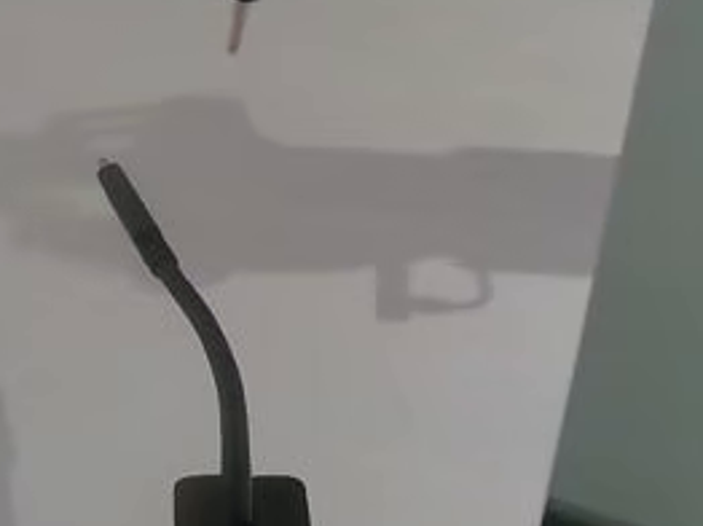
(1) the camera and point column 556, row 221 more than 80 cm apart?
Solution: No
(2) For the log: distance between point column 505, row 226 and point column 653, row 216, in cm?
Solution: roughly 53.7 cm
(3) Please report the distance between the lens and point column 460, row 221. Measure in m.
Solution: The depth is 0.371 m.
